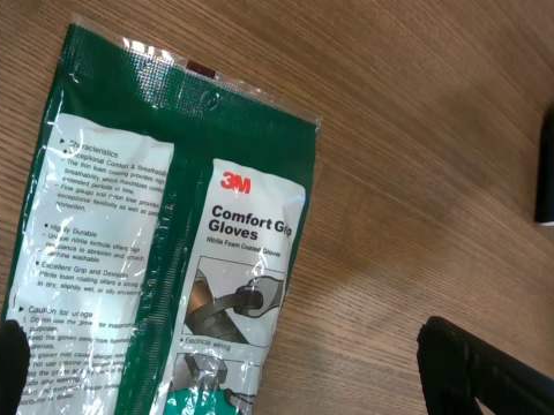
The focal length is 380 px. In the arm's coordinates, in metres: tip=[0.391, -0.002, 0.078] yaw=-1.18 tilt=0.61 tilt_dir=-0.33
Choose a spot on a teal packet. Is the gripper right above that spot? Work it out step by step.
Teal packet: at (170, 179)
Where the gripper would land: (146, 280)
Error right in the image: about 0.011 m
Error up in the image: about 0.045 m
Image right, in the arm's axes = (cos(yaw), sin(yaw)) = (cos(-1.18), sin(-1.18)) = (0.381, -0.925)
Image up, in the arm's axes = (-sin(yaw), cos(yaw)) = (0.925, 0.381)
Move = error right * image right + error up * image up = 0.011 * (0.381, -0.925) + 0.045 * (0.925, 0.381) = (0.046, 0.007) m
New position = tip + move = (0.391, -0.002) + (0.046, 0.007) = (0.437, 0.005) m
Distance to move = sqrt(0.046^2 + 0.007^2) = 0.047 m
Lined up (within 0.02 m)? 0.047 >= 0.02, so no
